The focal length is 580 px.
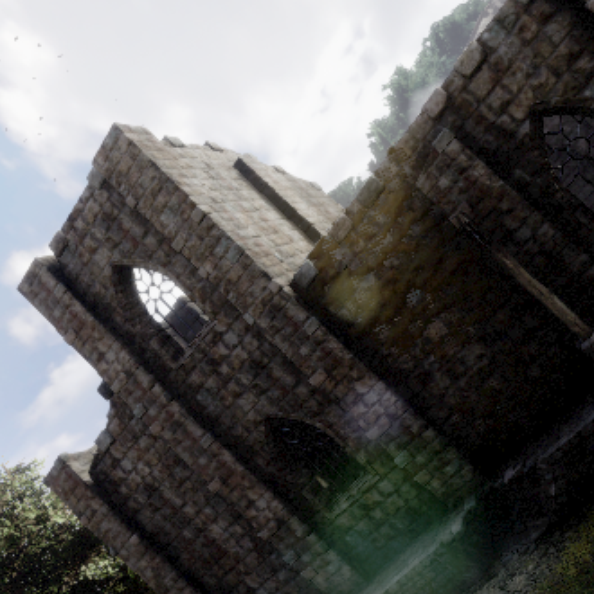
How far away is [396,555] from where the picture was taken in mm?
14855

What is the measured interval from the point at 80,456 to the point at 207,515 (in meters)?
4.87

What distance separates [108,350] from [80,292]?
6.29ft

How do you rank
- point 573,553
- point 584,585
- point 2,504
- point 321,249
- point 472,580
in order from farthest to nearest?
1. point 2,504
2. point 321,249
3. point 472,580
4. point 573,553
5. point 584,585

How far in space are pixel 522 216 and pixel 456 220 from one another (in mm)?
2690

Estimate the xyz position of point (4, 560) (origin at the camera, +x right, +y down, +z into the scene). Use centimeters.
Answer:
(-976, 897, 2000)

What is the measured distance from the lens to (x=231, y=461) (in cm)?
1597

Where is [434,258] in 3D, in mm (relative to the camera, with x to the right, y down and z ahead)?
(3232, -872, 13209)

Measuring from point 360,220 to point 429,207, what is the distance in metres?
1.65

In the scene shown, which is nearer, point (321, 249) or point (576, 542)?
point (576, 542)

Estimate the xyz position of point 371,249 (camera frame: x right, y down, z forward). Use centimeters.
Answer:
(183, -110, 1378)

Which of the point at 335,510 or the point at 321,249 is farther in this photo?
the point at 335,510

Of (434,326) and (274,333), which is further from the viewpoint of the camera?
(274,333)

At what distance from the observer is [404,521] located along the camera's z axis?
1465 centimetres

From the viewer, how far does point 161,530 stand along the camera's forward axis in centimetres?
1794

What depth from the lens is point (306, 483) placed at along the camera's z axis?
15763 millimetres

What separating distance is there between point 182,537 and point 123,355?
19.5ft

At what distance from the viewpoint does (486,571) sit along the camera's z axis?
12146 mm

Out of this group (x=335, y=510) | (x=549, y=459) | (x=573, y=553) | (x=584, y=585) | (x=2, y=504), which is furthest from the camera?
(x=2, y=504)

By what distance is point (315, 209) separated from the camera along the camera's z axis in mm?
22475

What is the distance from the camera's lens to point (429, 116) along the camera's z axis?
12.7 m

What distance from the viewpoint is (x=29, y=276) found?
58.1 feet

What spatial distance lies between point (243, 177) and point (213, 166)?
4.50 ft
